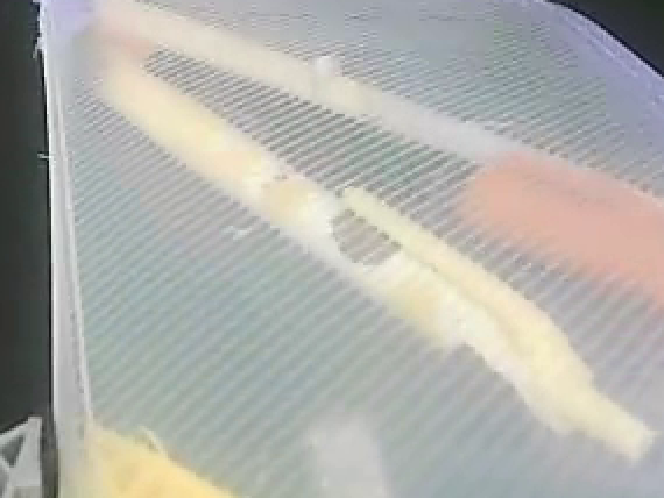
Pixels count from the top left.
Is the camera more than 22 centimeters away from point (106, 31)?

yep

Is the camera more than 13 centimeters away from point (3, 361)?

yep

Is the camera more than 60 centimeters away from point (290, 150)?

nope

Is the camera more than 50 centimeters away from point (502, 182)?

nope

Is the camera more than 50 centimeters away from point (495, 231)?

nope

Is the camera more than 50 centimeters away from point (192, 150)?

nope

